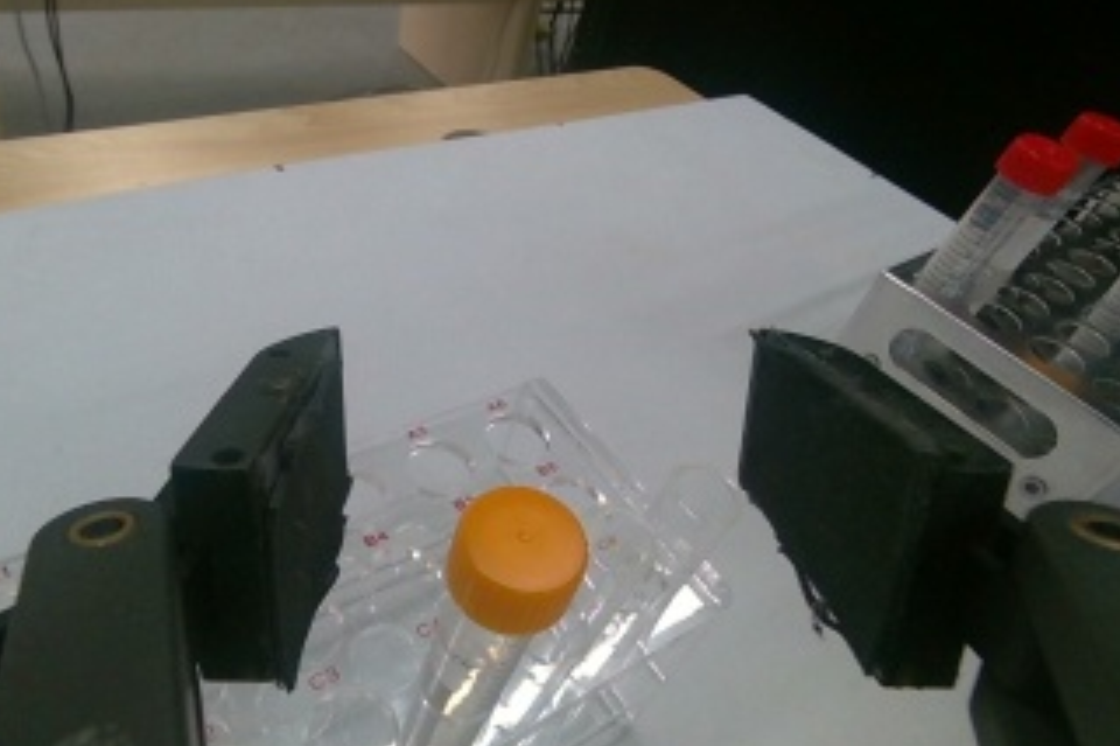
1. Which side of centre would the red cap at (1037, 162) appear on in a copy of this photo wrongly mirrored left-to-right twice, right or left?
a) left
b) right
b)
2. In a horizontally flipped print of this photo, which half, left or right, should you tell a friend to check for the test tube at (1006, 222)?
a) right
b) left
b)
